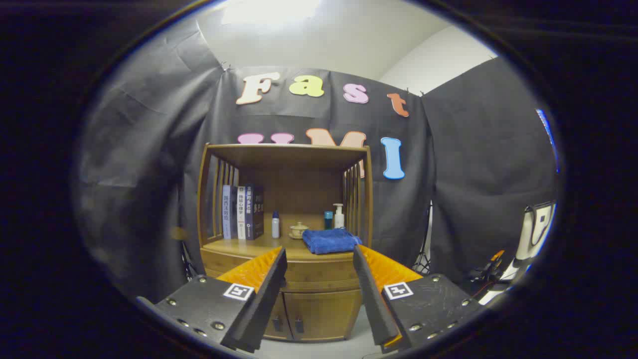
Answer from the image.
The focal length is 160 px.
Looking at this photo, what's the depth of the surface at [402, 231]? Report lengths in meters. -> about 0.943 m
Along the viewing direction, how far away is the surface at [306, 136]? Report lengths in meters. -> about 0.915 m
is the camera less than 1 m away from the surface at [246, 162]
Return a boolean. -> true
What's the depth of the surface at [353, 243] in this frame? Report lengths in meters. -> about 0.487 m
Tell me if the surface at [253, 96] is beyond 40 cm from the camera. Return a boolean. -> true
